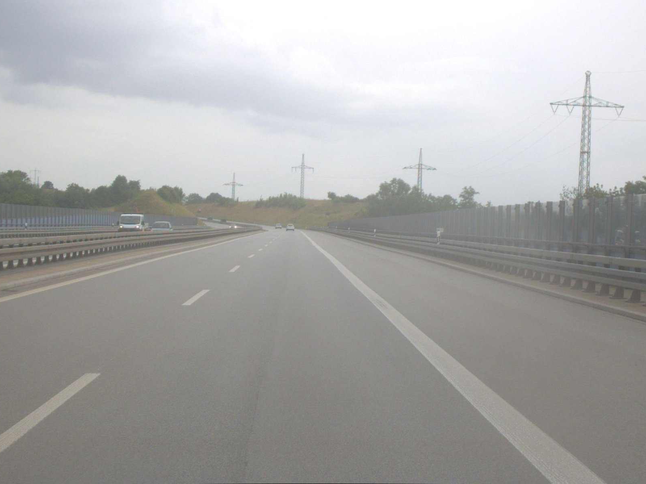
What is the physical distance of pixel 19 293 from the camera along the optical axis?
27640 mm

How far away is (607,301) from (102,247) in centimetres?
2815

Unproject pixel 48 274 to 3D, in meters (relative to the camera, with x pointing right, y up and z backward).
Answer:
(-6.82, -0.80, -34.31)

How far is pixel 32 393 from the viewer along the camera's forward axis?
1190 centimetres

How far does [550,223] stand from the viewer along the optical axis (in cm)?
4390

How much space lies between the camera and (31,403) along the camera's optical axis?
11346 mm

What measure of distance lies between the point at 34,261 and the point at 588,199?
15258 millimetres

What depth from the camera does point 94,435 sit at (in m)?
9.60

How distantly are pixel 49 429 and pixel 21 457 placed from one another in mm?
1218

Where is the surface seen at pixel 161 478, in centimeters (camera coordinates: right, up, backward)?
(-95, -138, -810)

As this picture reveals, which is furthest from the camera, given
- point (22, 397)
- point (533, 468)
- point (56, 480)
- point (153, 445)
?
point (22, 397)

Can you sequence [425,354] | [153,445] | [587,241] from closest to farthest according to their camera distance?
1. [153,445]
2. [425,354]
3. [587,241]

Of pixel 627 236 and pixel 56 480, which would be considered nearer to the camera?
pixel 56 480

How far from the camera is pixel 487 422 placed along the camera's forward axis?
416 inches

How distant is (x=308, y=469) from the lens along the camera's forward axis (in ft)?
27.8

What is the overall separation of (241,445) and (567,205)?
3349 centimetres

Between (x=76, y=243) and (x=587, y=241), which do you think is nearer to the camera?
(x=587, y=241)

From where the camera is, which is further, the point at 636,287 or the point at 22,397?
the point at 636,287

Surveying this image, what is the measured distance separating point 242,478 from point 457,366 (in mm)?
6693

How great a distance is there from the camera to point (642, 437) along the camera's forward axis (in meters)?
9.93

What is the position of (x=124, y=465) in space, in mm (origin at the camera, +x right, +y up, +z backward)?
(-1240, -1386, -8617)

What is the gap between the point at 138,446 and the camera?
365 inches

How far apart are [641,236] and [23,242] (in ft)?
52.1
